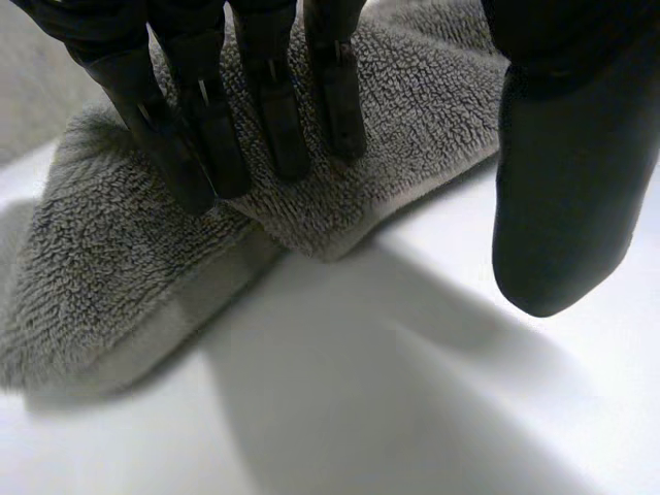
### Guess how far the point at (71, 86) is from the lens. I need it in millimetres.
Along the camera's viewing axis, the point at (71, 86) is 572 millimeters out.

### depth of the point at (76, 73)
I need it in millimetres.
The point at (76, 73) appears at a camera distance of 568 millimeters.

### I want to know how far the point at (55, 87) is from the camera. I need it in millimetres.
The point at (55, 87) lies at roughly 562 millimeters from the camera.

